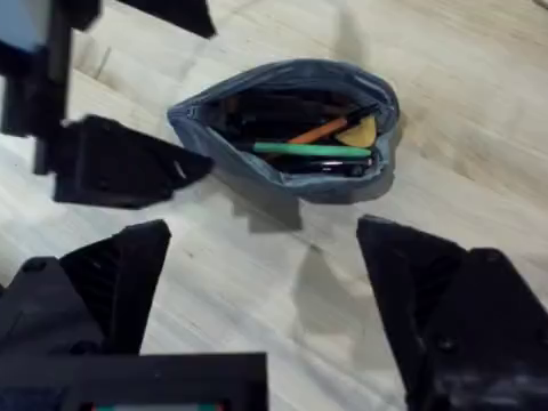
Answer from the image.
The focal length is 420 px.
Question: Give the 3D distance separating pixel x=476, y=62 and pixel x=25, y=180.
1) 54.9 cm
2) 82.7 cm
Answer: 1

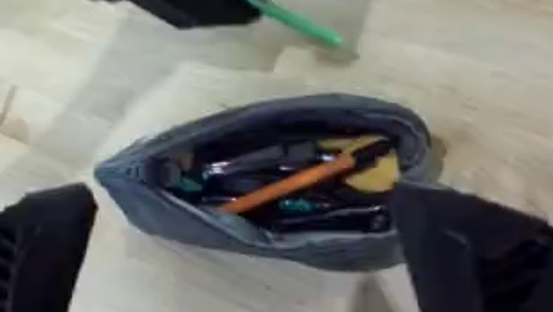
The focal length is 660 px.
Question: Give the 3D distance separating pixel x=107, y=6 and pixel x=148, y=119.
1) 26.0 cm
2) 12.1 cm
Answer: 2

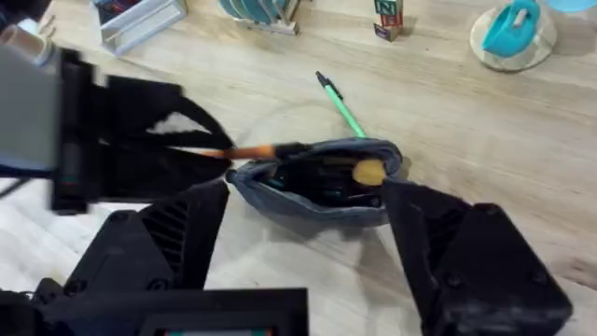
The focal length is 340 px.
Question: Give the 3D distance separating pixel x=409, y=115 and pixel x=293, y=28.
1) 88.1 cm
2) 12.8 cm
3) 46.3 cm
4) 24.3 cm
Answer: 4

